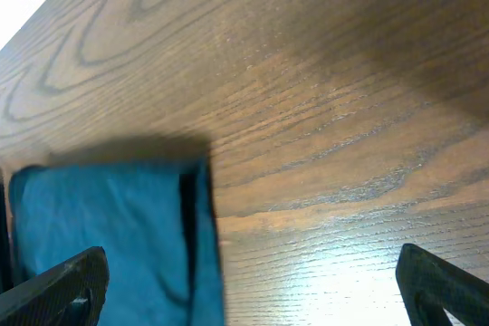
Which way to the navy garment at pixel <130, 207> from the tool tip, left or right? Going by the photo, left.
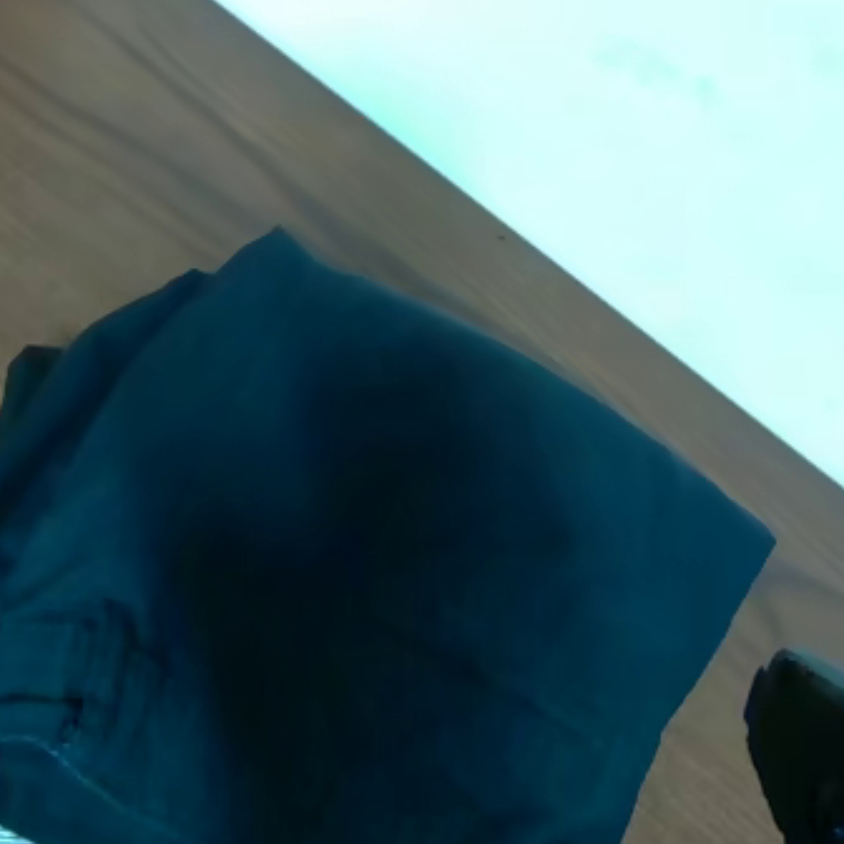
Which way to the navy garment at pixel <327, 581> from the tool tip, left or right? Going by the photo, left.
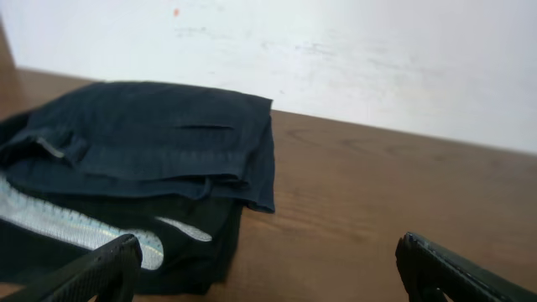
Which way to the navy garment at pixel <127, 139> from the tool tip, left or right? Going by the photo, left.
